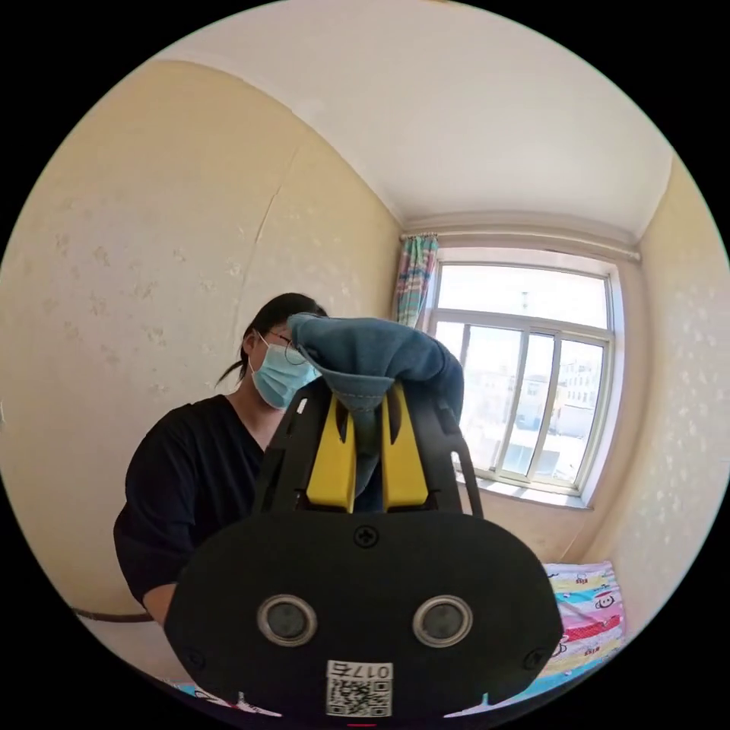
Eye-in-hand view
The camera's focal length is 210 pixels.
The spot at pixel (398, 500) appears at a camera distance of 5.9 cm.
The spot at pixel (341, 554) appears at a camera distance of 4.0 cm.
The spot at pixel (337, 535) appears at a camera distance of 4.4 cm.
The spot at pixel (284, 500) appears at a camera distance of 5.7 cm.
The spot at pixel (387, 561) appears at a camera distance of 3.9 cm.
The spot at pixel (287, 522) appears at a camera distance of 4.6 cm.
